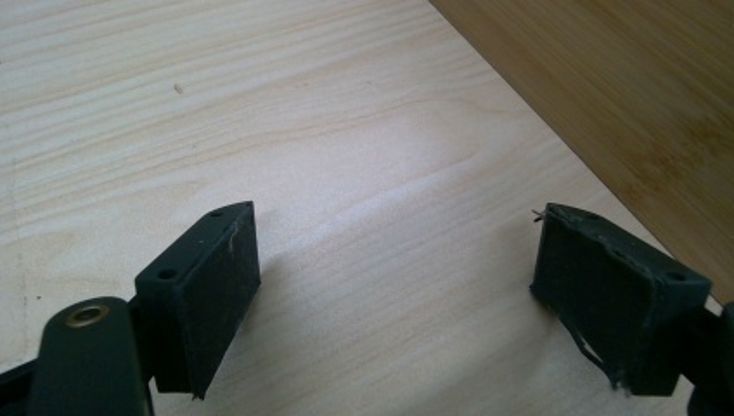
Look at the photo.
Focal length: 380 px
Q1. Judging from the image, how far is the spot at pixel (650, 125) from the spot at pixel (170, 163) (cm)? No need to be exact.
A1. roughly 14 cm

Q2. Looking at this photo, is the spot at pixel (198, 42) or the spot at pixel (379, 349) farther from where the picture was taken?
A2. the spot at pixel (198, 42)

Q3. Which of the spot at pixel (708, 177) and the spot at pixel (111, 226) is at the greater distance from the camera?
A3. the spot at pixel (111, 226)

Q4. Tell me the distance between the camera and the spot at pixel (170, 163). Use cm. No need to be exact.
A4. roughly 12 cm

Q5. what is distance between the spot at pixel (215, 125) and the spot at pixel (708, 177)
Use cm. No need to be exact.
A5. roughly 14 cm

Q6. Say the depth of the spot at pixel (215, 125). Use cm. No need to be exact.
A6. roughly 13 cm

